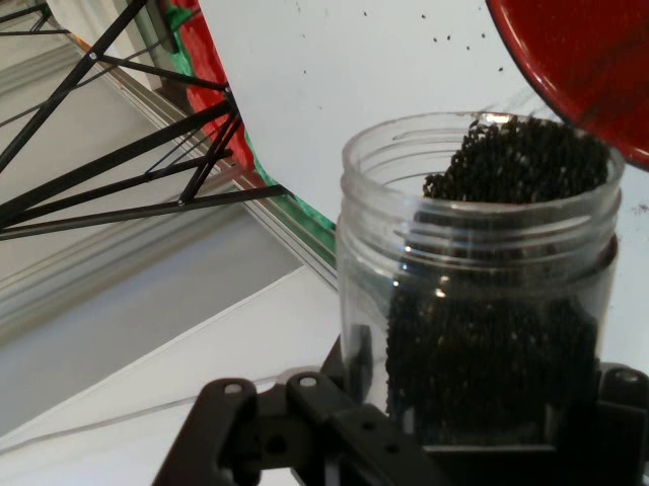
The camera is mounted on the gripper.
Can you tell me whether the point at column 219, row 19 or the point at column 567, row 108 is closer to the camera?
point at column 567, row 108

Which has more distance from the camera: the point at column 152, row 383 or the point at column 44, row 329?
point at column 44, row 329

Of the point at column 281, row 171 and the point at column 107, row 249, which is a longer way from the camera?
point at column 107, row 249

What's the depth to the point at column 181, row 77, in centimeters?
94.2

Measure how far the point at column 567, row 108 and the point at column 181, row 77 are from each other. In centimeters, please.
80.0

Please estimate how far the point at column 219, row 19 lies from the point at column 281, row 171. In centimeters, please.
19.8

